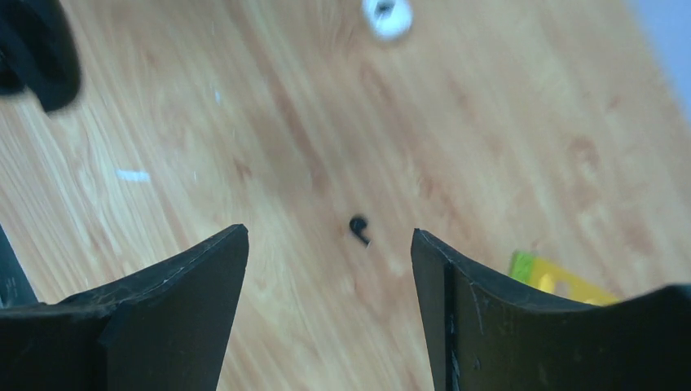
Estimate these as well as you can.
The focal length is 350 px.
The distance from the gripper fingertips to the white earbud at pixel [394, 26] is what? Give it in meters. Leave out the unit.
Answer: 0.278
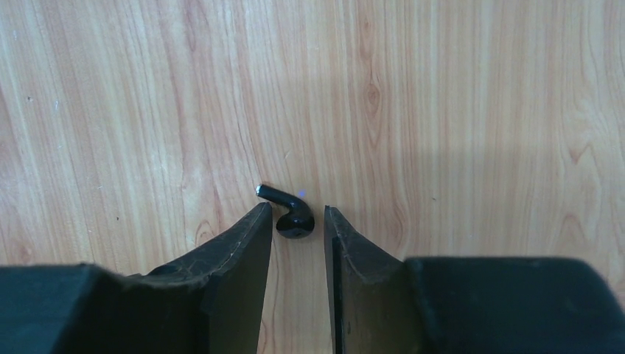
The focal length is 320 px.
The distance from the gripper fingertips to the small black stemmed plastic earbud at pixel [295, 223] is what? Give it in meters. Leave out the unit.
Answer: 0.004
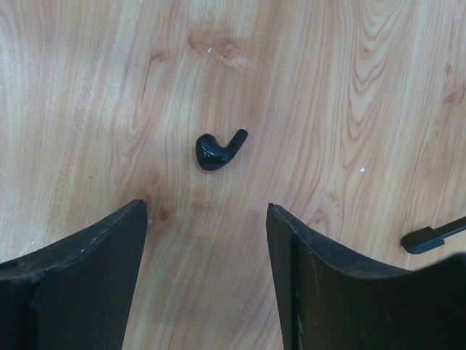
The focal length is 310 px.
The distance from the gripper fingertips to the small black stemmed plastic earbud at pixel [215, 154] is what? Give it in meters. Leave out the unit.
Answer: 0.028
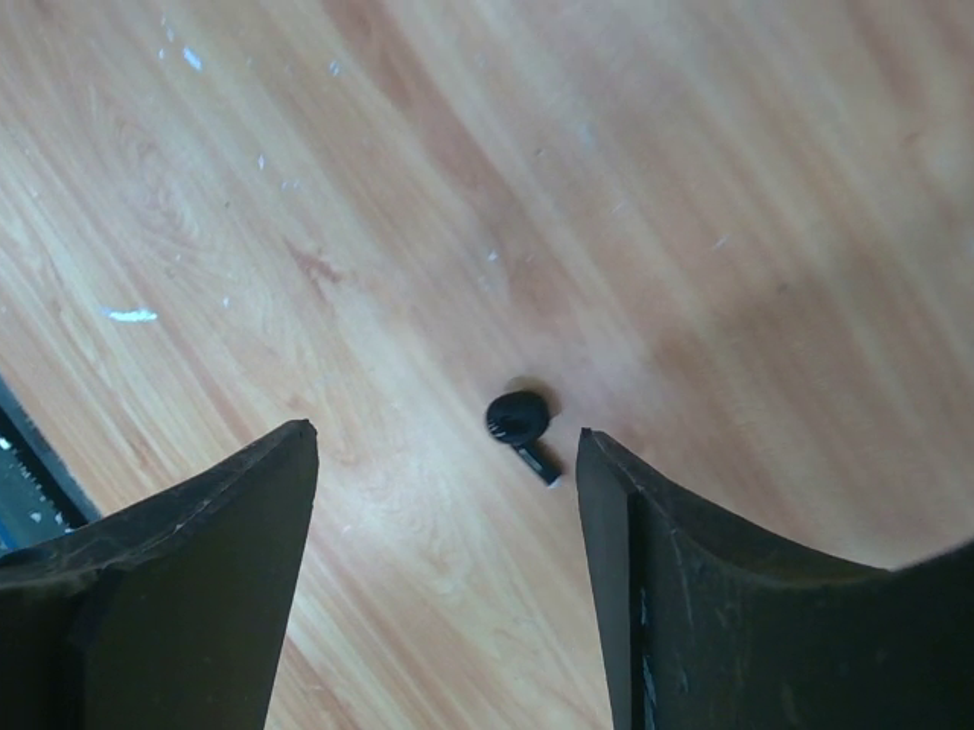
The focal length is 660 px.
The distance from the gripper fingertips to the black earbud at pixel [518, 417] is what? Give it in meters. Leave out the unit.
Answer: 0.043
